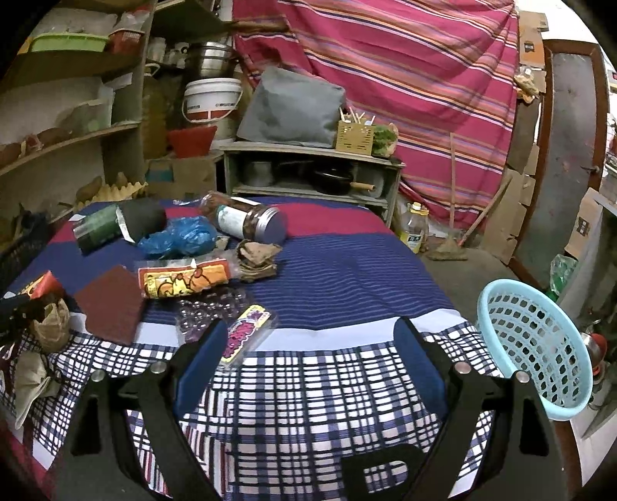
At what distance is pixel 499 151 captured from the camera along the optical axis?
1137 millimetres

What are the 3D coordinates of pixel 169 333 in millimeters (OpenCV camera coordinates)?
(-132, 76, 187)

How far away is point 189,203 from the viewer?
420 millimetres

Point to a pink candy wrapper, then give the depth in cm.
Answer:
(243, 335), 19.0 cm

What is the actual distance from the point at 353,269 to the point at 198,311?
0.610 ft

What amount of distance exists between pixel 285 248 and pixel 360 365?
19.4cm

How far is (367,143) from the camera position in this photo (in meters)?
0.897

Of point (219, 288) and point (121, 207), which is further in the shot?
point (121, 207)

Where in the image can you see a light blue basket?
(540, 347)

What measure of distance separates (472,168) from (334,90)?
107.6cm

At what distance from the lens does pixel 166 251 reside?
9.92 inches

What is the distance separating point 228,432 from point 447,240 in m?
1.584

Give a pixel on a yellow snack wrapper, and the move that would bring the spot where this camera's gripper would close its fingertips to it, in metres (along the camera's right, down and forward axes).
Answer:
(185, 281), offset (-0.118, -0.009, 0.073)

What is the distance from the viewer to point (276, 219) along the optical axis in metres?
0.308

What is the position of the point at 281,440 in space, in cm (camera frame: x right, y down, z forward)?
(-1.9, 12.6, 12.2)

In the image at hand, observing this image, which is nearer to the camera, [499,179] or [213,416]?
[213,416]

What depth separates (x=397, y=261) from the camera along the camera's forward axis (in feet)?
1.023

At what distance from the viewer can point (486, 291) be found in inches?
9.61

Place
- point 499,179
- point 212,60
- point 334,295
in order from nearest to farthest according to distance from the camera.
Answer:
point 334,295, point 212,60, point 499,179

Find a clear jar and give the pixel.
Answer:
[247,224]

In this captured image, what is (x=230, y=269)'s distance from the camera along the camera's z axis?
20.5 centimetres
